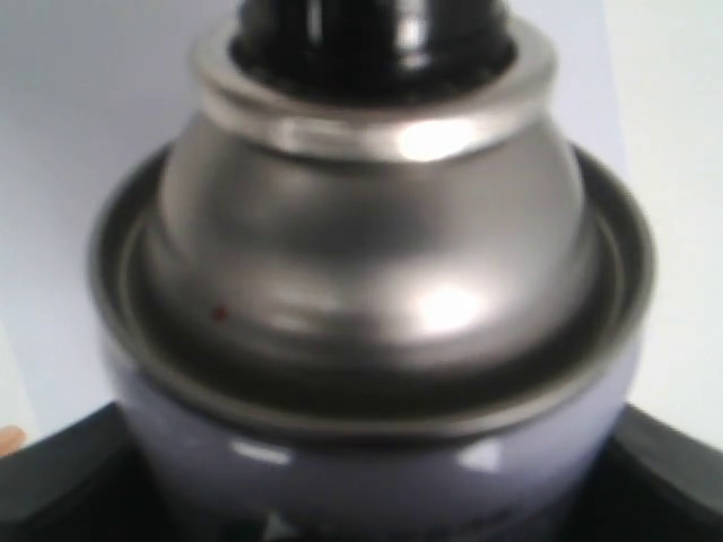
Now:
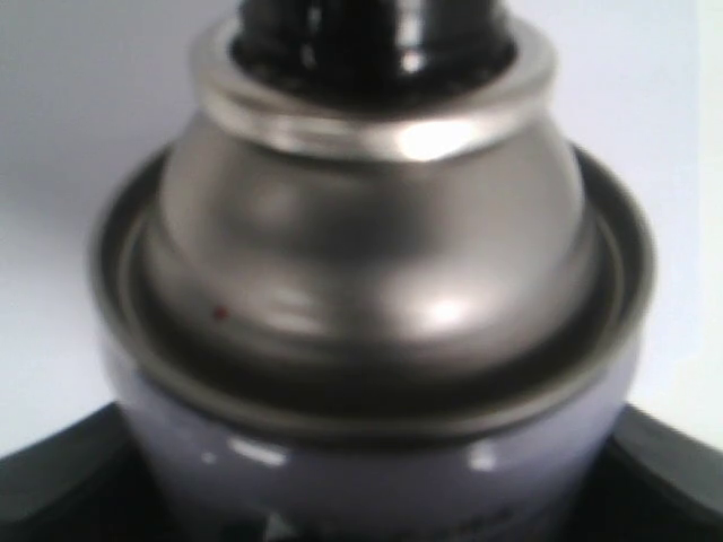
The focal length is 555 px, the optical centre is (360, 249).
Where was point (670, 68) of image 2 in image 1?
[591, 98]
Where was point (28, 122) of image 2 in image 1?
[89, 182]
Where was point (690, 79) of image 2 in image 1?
[610, 105]
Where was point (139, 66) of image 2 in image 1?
[169, 133]
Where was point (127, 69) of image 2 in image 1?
[160, 137]
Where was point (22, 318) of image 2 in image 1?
[87, 334]
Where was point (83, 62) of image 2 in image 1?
[127, 135]
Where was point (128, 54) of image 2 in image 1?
[160, 126]
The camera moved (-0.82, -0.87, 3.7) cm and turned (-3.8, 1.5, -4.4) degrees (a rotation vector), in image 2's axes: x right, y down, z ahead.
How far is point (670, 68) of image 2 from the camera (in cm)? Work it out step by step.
Match in image 1: (591, 98)
Lens distortion: small
Corrected for the turn = (591, 98) rotated by (3.8, -1.5, 4.4) degrees = (591, 78)
Shift in x = 591 - 670 = -79 px
Pixels from centre = 591 - 360 = 231 px
Depth = (focal length * move right - pixels from centre * move ahead) / shift = (555 * (-0.82) - 231 * 3.7) / (-79) = (-455.1 - 854.7) / (-79) = -1309.8 / (-79) = 16.6 cm
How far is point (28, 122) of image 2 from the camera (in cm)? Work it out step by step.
Match in image 1: (89, 182)
Lens distortion: small
Corrected for the turn = (89, 182) rotated by (3.8, -1.5, 4.4) degrees = (75, 121)
Shift in x = 75 - 28 = 47 px
Pixels from centre = 75 - 360 = -285 px
Depth = (focal length * move right - pixels from centre * move ahead) / shift = (555 * (-0.82) - (-285) * 3.7) / 47 = (-455.1 - (-1054.5)) / 47 = 599.4 / 47 = 12.8 cm
